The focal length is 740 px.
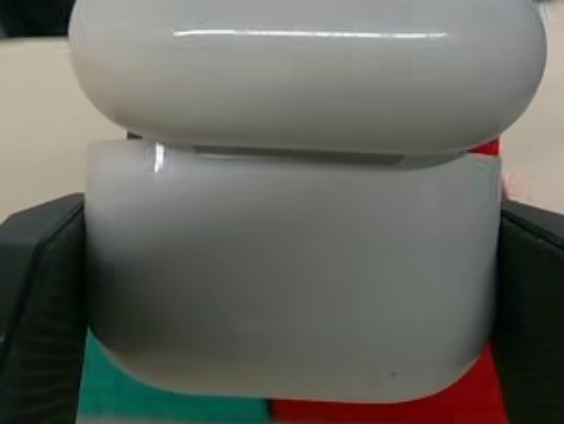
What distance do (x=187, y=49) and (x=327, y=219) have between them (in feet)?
0.08

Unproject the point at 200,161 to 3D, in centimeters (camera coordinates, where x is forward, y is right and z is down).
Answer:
(8.4, -0.9, -0.6)

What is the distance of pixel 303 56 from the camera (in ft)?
0.25

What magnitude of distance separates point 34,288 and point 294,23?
3.8cm

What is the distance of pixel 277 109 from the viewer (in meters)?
0.08

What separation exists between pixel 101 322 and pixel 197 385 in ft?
0.04

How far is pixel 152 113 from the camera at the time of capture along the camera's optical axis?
0.261 ft

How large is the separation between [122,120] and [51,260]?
0.02 meters

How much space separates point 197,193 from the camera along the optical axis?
83mm

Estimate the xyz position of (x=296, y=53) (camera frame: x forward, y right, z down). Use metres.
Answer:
(0.077, 0.001, -0.017)

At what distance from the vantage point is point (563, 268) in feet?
0.25

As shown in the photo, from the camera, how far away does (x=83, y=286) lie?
0.287 ft

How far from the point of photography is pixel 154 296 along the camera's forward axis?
8.5 cm

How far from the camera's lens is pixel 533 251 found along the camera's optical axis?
3.31 inches

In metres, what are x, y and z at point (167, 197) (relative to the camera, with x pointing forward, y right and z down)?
(0.084, -0.013, -0.002)

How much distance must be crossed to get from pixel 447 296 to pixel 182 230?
31 millimetres

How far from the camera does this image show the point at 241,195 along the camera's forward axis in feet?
0.27

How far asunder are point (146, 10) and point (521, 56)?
0.04m
